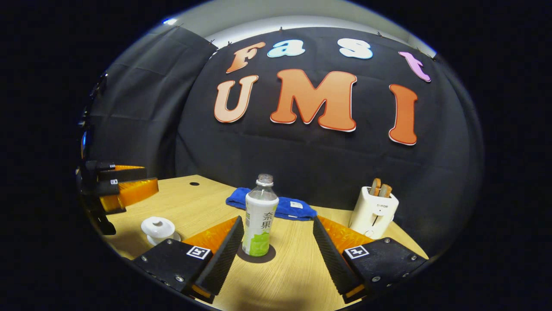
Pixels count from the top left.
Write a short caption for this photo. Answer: A bottle stands on a wooden table between gripper jaws, with the words "Fast UMI" on a black curtain behind.
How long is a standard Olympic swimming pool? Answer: A standard Olympic swimming pool is 50 metres long.
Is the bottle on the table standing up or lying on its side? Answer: Standing upright
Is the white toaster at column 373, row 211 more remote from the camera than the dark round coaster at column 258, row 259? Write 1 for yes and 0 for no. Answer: 1
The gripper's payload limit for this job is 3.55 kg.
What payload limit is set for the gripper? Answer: The gripper's payload limit is 3.55 kg.
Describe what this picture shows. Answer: A fisheye view shows orange and black gripper fingers over a wooden table holding a bottle, a blue cloth, a white toaster and a small white round object, in front of a black curtain with colourful letters.
